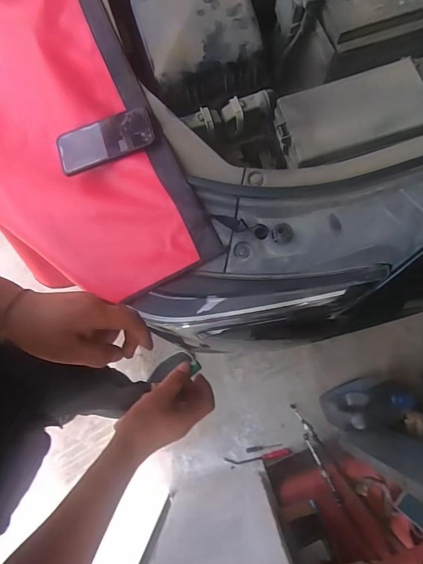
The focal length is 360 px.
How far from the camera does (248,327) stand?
0.649 metres

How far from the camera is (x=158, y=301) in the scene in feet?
1.948

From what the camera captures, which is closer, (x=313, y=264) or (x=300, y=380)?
(x=313, y=264)

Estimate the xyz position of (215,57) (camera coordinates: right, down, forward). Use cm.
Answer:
(0.7, -41.5, 67.2)

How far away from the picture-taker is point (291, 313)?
0.600 m

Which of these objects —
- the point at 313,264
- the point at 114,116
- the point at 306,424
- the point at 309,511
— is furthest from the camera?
the point at 306,424

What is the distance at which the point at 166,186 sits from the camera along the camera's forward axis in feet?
1.965

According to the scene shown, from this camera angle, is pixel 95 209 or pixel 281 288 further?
pixel 95 209

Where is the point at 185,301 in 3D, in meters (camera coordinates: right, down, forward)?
(-0.042, 0.032, 0.591)

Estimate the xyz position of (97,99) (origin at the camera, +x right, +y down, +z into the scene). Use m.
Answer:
(-0.203, -0.325, 0.646)

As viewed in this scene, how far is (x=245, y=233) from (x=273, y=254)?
5.7 centimetres

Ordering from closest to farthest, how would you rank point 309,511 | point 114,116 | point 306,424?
point 114,116
point 309,511
point 306,424

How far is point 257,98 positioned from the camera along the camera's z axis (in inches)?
25.75

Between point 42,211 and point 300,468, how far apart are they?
104.9cm

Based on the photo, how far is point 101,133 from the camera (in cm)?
63.0

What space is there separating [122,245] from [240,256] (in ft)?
0.664

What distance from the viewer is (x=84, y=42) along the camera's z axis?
66.9 cm

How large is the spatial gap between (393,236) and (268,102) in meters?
0.328

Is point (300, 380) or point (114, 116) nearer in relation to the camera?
point (114, 116)

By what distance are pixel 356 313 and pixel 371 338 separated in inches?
25.07

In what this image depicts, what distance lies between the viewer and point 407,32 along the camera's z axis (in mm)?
612

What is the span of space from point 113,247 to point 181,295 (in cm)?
14.7

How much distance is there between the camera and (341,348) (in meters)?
1.240
